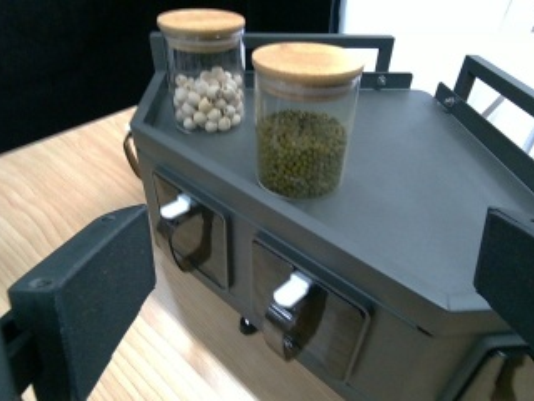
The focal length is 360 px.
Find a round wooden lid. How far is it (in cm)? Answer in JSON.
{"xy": [314, 64], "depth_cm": 20.2}
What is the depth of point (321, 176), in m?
0.23
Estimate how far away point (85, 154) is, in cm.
50.8
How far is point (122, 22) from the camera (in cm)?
122.0
